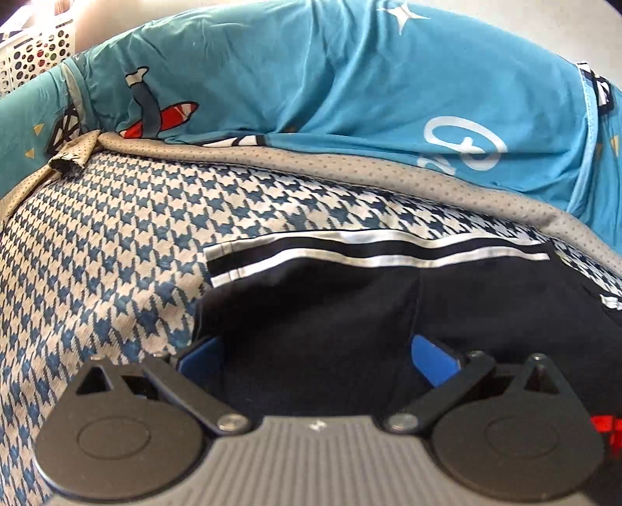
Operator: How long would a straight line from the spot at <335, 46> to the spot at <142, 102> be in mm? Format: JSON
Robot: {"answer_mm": 265}
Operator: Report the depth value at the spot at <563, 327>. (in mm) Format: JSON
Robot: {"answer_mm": 137}
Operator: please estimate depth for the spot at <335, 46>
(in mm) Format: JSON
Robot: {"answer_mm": 204}
